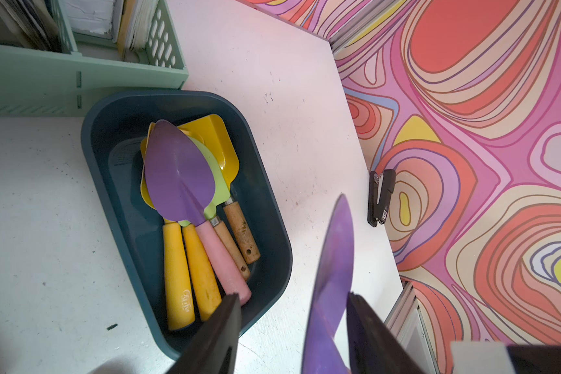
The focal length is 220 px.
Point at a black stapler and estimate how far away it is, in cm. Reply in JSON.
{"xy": [381, 197], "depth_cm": 57.7}
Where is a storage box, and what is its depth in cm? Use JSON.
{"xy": [90, 133], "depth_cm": 17.4}
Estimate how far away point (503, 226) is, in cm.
49.4
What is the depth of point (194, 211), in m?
0.247
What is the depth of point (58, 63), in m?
0.156
